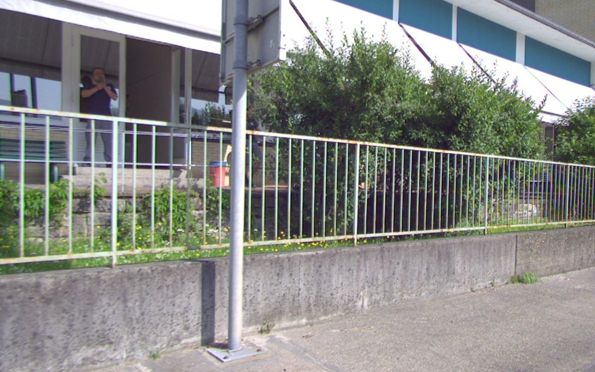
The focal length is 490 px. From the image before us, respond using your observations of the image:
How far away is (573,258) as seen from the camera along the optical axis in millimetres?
7990

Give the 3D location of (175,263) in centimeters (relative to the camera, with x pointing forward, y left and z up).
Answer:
(492, 119, -74)

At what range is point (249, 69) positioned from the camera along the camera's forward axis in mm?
3938

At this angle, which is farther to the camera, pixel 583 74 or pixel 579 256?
pixel 583 74

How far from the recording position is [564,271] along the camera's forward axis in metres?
7.79

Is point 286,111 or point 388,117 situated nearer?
point 388,117

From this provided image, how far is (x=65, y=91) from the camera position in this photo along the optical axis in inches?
370

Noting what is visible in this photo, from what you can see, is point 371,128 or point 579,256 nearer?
point 371,128

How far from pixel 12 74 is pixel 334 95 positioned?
1646 cm

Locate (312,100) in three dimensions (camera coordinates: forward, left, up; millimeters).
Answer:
(6958, -220, 1163)

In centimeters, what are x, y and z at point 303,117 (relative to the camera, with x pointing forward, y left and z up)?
(700, -9, 94)

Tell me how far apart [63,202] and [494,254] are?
566cm

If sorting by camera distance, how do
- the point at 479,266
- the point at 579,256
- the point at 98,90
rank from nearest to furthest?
the point at 479,266, the point at 579,256, the point at 98,90

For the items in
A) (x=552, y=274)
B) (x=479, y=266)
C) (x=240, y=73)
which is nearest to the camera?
(x=240, y=73)

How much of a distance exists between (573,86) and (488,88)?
14457 mm

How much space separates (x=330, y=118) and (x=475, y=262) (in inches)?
108

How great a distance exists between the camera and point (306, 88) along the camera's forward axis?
7.03m

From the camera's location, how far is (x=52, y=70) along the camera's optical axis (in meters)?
19.6

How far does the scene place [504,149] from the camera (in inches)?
307

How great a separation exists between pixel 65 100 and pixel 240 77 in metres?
6.69

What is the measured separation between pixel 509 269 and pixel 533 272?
60 cm

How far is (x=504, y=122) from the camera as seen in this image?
27.7 feet

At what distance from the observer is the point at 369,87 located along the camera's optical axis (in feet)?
21.7
